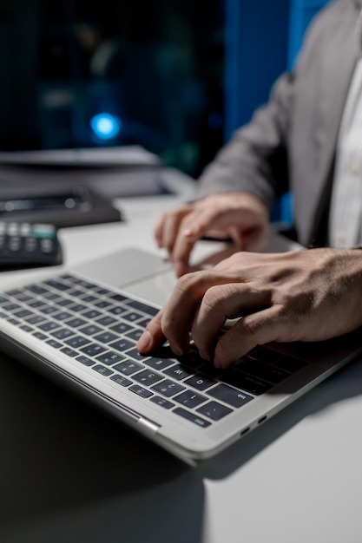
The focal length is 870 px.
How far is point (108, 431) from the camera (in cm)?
41.3
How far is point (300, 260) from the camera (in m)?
0.46
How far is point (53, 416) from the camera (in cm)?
42.2
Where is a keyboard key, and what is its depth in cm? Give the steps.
Position in the image: (262, 370)
Edges: (236, 363), (287, 376)
Size in the image = √((287 − 236)² + (376 − 363)²) = 53 px
Actual size ≈ 2.6 cm
Distance from the camera = focal length × actual size / size in the image = 870 × 2.6 / 53 = 42.7 cm
